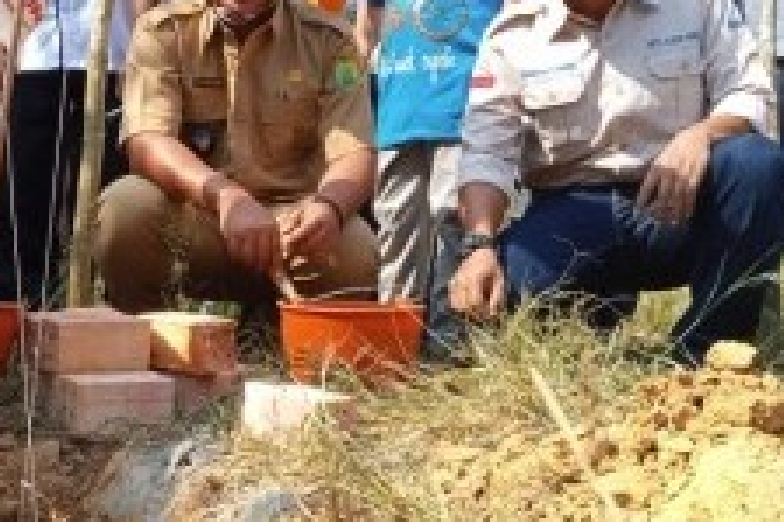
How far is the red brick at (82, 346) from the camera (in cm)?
356.8
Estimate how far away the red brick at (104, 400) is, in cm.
350.2
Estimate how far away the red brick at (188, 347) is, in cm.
362.1
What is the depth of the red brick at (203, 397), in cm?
361.1
